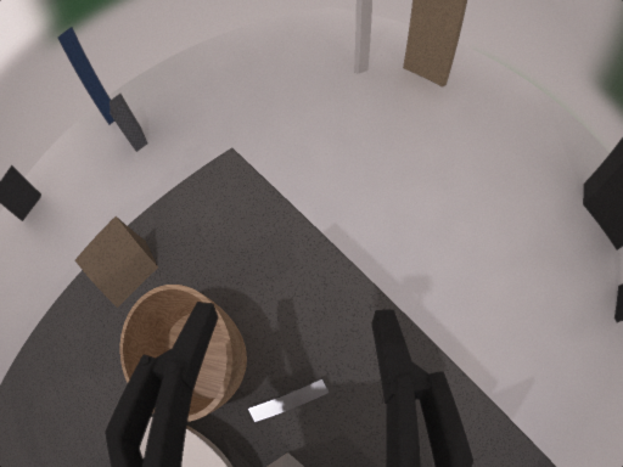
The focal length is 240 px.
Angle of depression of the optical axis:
61 deg
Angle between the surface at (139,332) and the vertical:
4 deg
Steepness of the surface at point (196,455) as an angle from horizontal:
1 deg
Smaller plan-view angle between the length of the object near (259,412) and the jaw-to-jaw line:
28 deg
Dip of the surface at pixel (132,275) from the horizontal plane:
51 deg
